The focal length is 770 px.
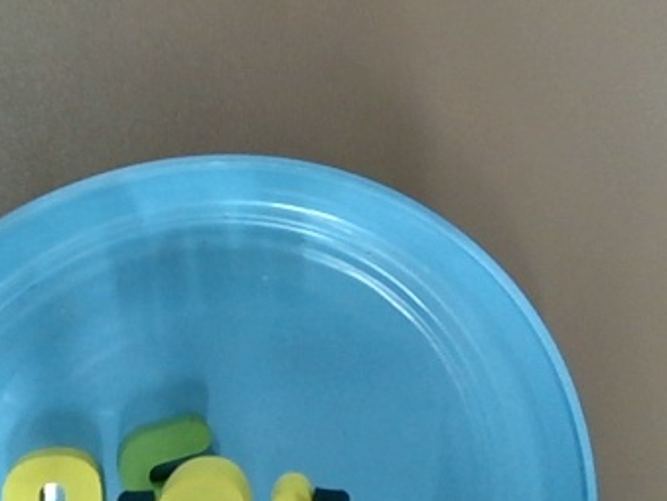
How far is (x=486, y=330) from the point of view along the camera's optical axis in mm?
206

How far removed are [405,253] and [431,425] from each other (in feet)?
0.160

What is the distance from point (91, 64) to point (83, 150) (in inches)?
0.86

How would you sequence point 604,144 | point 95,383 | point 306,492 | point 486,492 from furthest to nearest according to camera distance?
point 604,144, point 486,492, point 95,383, point 306,492

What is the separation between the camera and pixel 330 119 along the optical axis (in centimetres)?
20.9

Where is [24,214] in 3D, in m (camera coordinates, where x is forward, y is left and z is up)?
(0.160, 0.067, 0.008)

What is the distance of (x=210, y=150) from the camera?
7.80 inches

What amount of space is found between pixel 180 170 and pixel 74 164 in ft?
0.106

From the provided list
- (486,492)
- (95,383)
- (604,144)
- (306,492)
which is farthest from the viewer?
(604,144)

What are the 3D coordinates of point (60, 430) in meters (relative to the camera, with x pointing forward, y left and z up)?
(0.182, 0.067, -0.044)

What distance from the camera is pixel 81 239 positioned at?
174mm

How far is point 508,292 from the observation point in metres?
0.199

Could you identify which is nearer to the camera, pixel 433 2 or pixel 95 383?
pixel 95 383

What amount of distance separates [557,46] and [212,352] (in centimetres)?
13.6

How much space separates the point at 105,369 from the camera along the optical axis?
0.185m

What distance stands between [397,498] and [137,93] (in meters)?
0.128

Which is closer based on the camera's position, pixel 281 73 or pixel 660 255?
pixel 281 73

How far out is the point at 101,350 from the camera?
184 millimetres

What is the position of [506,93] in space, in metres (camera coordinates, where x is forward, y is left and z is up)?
(0.226, -0.050, 0.046)

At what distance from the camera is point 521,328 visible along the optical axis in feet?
0.669

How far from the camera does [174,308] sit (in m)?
0.189

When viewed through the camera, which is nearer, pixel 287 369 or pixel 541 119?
pixel 287 369

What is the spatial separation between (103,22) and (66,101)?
0.073 feet
